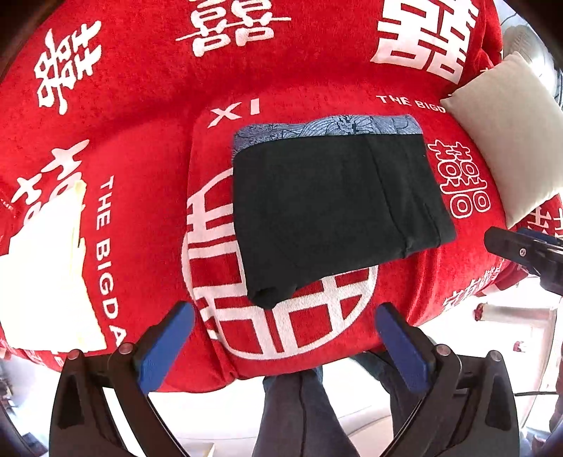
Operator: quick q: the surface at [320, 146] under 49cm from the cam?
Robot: Yep.
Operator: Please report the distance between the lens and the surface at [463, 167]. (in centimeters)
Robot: Roughly 32.2cm.
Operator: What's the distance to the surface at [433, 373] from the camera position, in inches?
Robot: Roughly 2.1in.
